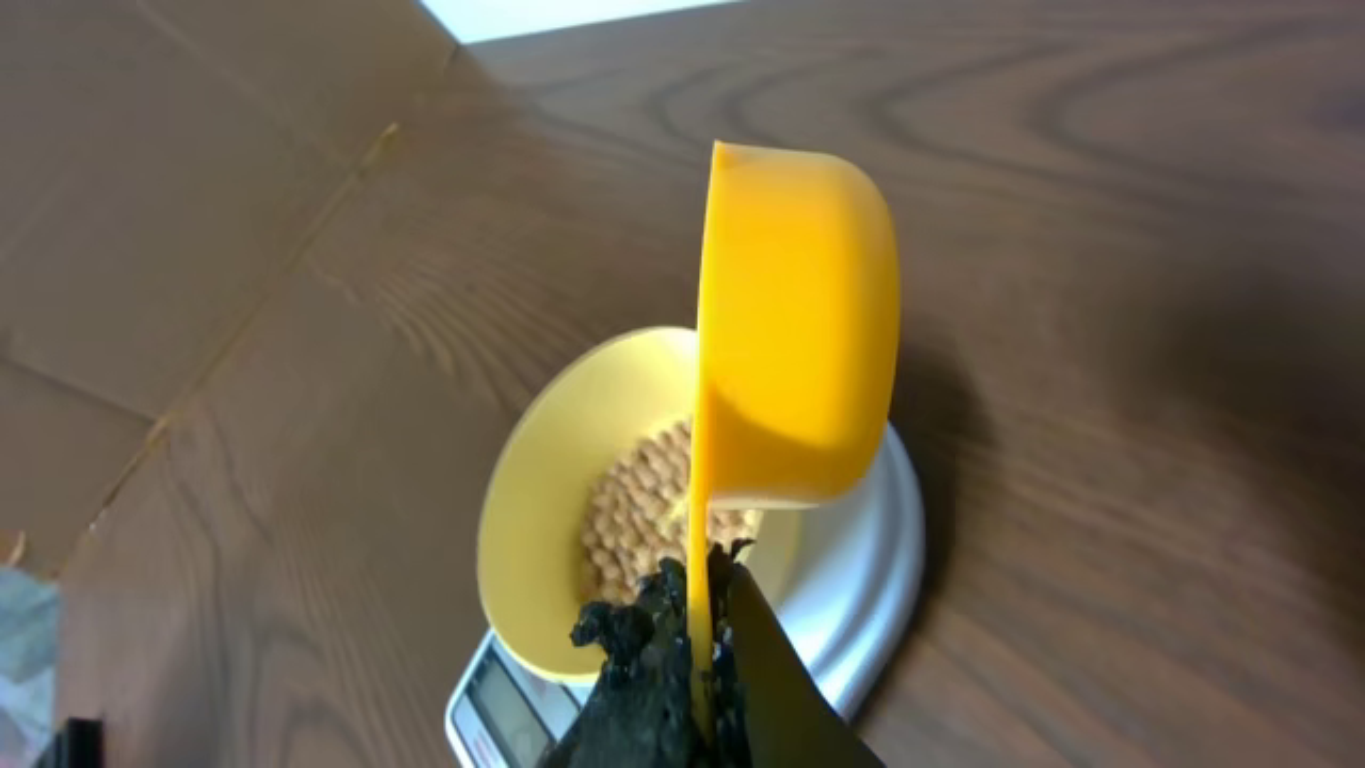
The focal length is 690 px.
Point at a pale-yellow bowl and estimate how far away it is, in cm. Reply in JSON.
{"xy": [623, 393], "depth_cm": 26.9}
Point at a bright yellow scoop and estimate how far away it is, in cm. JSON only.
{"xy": [798, 306], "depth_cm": 9.8}
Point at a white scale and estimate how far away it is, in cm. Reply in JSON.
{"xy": [849, 589], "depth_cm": 21.1}
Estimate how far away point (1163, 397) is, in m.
0.221
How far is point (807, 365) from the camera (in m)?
0.098
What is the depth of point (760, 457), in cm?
10.2
